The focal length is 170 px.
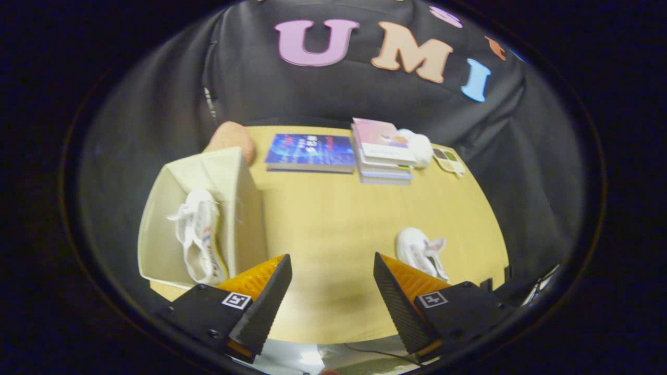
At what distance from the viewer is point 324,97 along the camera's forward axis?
2.020ft

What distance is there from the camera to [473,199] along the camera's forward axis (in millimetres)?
501

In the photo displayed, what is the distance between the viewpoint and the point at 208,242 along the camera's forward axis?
0.26 meters

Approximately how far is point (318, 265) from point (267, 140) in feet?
1.68

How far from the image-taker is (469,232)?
406 mm

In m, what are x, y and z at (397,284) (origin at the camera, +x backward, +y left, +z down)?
(-0.091, -0.039, 0.066)

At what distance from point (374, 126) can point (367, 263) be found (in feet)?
1.57

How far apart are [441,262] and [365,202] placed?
0.899 ft

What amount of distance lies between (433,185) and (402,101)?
44.9cm

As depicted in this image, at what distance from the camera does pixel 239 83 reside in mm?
492

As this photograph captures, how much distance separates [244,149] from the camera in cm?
42.2

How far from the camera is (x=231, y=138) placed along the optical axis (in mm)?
412

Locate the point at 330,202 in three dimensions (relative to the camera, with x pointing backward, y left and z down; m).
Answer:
(-0.425, 0.018, 0.025)

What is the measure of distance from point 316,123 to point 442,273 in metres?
0.79

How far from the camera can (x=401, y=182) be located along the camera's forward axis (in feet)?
1.61

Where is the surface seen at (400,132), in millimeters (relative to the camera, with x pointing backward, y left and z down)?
(-540, -225, -249)

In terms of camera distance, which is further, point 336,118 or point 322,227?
point 336,118

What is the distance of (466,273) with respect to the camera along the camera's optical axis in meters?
0.32

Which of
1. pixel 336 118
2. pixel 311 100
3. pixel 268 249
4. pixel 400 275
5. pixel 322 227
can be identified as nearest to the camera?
pixel 400 275

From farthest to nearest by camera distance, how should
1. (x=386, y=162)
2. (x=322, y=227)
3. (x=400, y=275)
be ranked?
(x=386, y=162)
(x=322, y=227)
(x=400, y=275)

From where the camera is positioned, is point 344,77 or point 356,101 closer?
point 344,77

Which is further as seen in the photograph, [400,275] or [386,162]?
[386,162]

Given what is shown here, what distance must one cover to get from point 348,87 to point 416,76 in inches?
11.89
